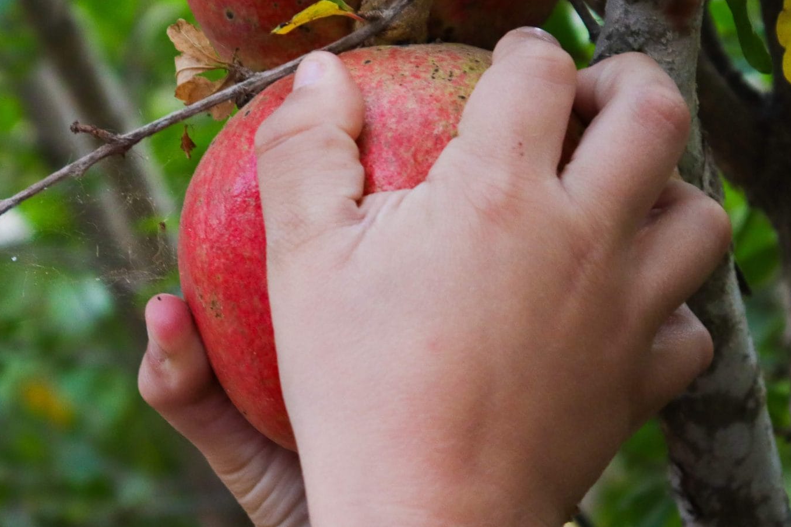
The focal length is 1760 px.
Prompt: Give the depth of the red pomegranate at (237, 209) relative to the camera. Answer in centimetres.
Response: That's 37.9 centimetres.

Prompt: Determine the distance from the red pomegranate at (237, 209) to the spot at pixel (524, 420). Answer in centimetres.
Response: They're about 7.7 centimetres apart.

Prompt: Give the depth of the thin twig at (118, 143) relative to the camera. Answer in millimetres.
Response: About 380 millimetres.

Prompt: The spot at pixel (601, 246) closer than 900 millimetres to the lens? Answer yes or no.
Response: yes

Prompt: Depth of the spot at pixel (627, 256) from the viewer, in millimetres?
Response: That's 359 millimetres.

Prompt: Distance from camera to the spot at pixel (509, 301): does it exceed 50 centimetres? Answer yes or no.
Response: no

